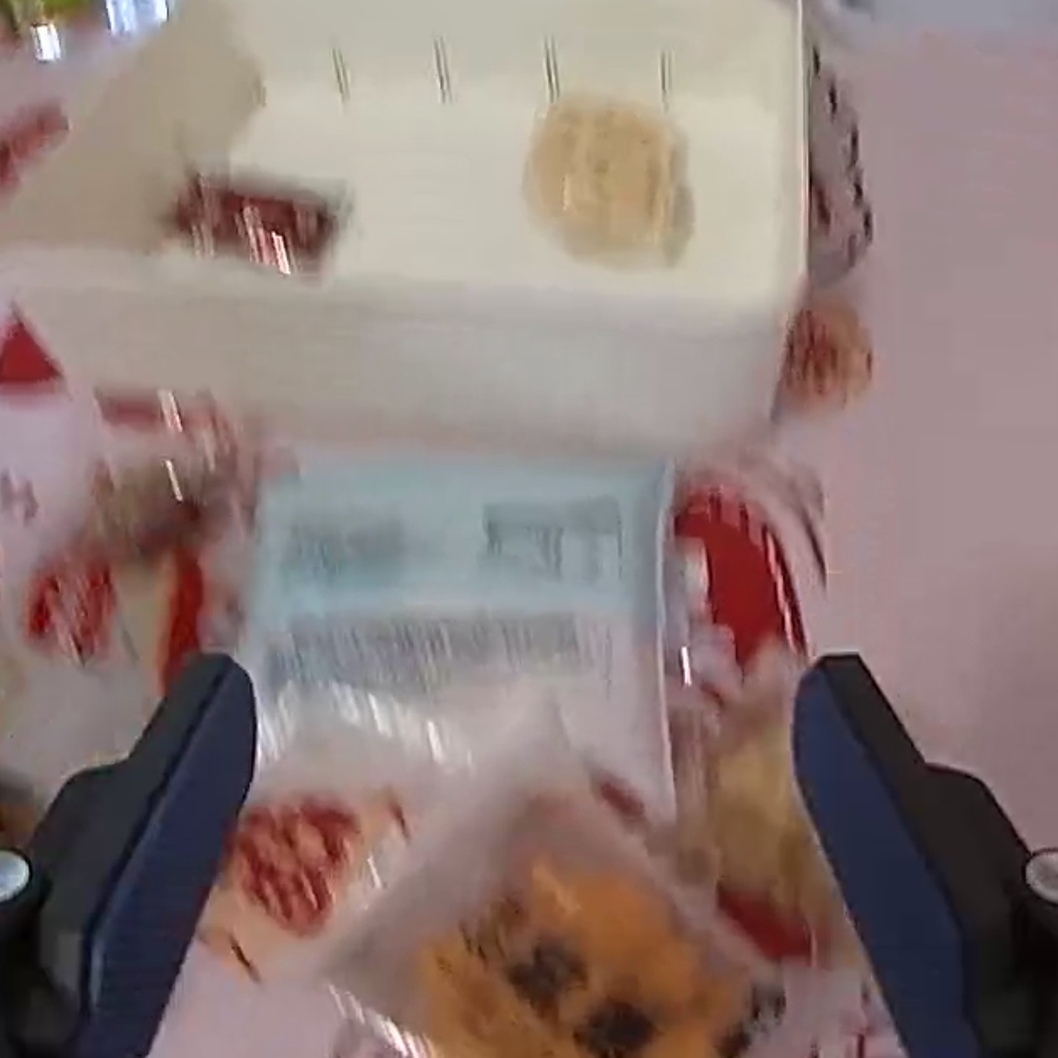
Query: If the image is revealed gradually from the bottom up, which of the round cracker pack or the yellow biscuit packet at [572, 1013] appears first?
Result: The yellow biscuit packet.
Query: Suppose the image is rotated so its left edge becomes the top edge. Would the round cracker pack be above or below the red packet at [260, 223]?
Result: Below.
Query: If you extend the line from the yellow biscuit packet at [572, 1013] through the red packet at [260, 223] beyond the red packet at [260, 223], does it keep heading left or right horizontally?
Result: Left.
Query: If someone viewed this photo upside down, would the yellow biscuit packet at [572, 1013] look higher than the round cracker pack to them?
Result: Yes.
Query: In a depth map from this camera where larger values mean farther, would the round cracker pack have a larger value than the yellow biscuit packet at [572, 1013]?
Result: Yes.
